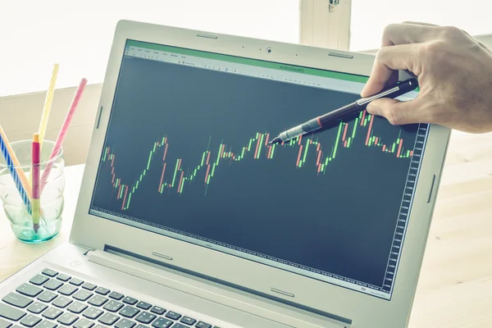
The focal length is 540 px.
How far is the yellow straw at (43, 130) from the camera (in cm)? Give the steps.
Edges: (57, 63), (31, 182)
True span ≈ 19.3 cm
Span in pixels = √((57 − 31)² + (182 − 63)²) = 122 px
Depth = focal length × true span ÷ span in pixels = 540 × 19.3 ÷ 122 = 85.4 cm
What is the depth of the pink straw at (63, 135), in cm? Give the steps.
Edges: (85, 78), (39, 191)
True span ≈ 19.3 cm
Span in pixels = √((85 − 39)² + (191 − 78)²) = 122 px
Depth = focal length × true span ÷ span in pixels = 540 × 19.3 ÷ 122 = 85.4 cm
